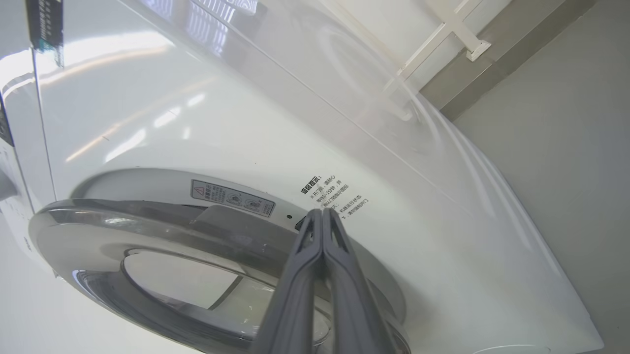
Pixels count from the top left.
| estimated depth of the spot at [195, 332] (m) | 0.397 |
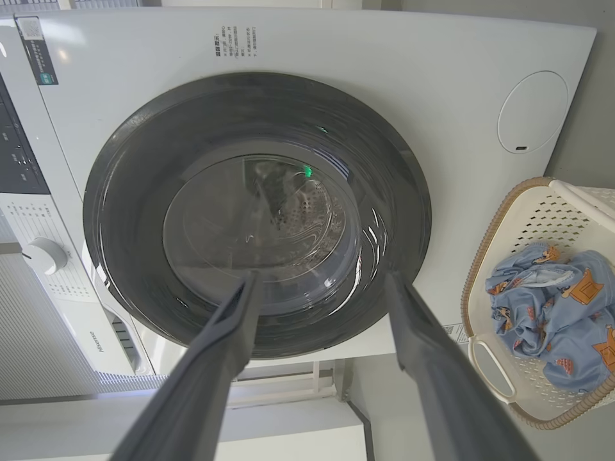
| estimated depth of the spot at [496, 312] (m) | 0.428 |
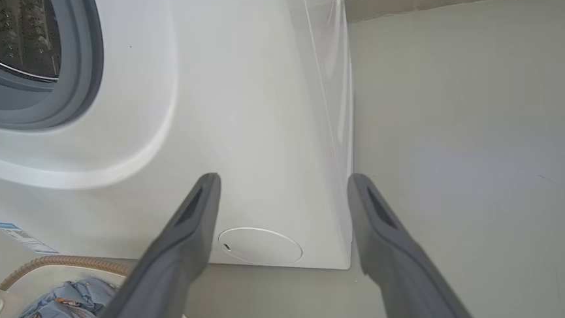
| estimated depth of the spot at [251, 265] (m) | 0.442 |
